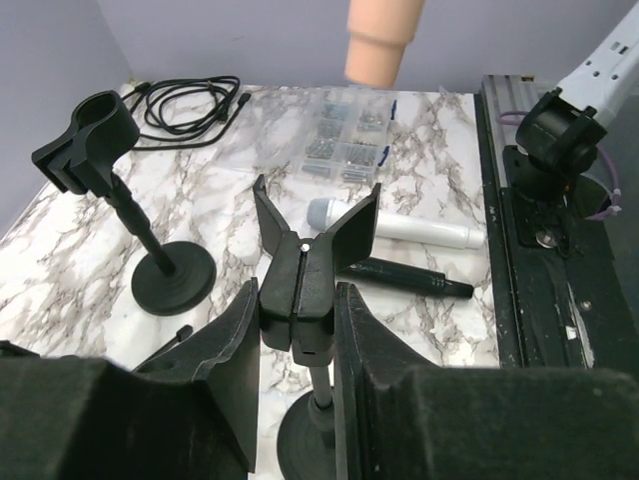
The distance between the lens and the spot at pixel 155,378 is 6.5 centimetres.
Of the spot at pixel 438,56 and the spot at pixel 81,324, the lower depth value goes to the spot at pixel 81,324.
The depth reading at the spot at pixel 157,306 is 48.1 centimetres.
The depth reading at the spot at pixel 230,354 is 8.1 centimetres.
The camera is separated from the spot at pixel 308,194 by 59.9 centimetres.
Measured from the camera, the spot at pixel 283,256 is 15.5 centimetres away.
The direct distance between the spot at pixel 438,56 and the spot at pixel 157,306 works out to 65.3 centimetres.
